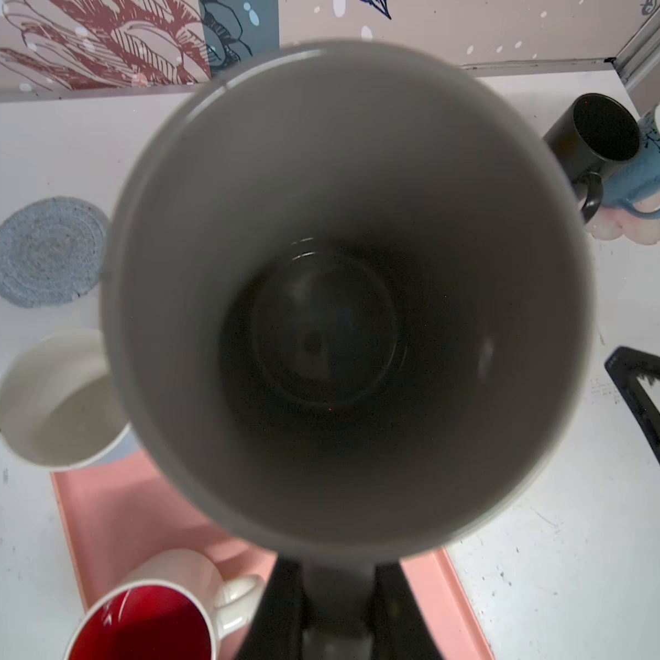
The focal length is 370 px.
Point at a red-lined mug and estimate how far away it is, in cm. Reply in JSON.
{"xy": [172, 608], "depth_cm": 28.7}
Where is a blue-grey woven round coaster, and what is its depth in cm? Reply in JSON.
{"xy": [48, 243], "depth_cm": 35.5}
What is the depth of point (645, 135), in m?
0.40
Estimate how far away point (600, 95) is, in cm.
38.2
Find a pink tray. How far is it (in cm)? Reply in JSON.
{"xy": [128, 516], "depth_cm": 30.5}
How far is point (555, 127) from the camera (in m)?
0.39
